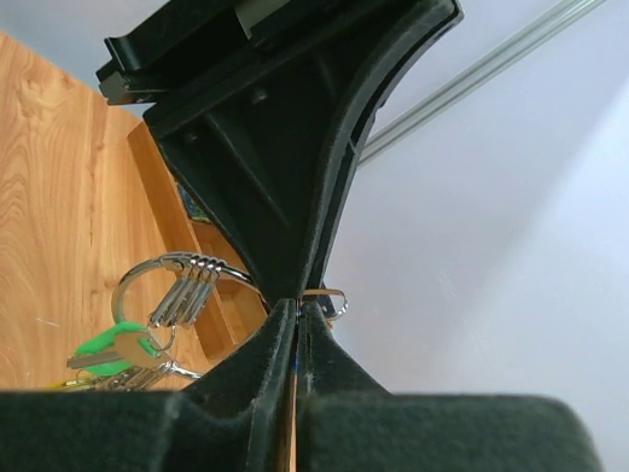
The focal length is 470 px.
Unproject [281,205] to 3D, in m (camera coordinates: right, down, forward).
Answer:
(-0.011, -0.010, 0.163)

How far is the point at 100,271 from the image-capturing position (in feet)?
1.703

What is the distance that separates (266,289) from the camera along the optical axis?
0.585ft

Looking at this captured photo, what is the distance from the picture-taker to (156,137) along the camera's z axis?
155 millimetres

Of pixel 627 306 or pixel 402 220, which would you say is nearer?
pixel 627 306

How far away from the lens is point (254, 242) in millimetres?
172

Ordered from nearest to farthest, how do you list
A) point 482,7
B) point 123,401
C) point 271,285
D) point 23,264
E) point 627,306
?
point 123,401 < point 271,285 < point 23,264 < point 627,306 < point 482,7

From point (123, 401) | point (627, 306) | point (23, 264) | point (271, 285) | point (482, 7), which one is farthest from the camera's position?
point (482, 7)

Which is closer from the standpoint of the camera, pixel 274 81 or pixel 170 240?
pixel 274 81

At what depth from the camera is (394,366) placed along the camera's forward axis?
78.0 cm

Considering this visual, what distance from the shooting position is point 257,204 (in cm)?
16.6

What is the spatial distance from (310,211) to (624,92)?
77.1 centimetres

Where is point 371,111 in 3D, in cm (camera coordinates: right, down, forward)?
(1.8, -4.0, 15.2)

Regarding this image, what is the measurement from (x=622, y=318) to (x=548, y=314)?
0.091m

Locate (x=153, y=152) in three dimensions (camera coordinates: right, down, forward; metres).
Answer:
(-0.222, -0.115, 0.655)

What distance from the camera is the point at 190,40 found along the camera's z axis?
0.438 ft

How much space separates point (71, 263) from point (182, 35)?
43.1cm

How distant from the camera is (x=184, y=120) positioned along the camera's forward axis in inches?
5.91

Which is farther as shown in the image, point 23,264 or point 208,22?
point 23,264

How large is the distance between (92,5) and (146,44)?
25.05 inches

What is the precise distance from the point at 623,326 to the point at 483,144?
37.9cm

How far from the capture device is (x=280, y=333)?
4.35 inches

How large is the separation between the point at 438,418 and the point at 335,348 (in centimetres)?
7.1
